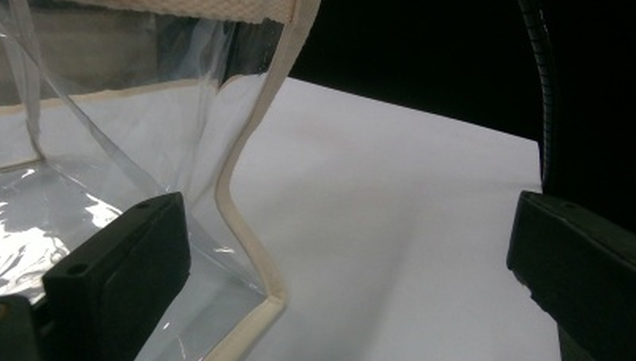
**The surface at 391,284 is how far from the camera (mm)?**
Close to 209 mm.

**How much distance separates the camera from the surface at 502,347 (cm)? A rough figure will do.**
18 cm, roughly.

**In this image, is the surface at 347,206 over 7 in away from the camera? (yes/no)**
yes

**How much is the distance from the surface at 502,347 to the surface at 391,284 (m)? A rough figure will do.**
I get 0.06 m.

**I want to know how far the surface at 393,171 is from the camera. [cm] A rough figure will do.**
I'd say 36 cm.

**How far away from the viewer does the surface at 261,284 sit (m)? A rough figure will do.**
Roughly 0.19 m from the viewpoint.

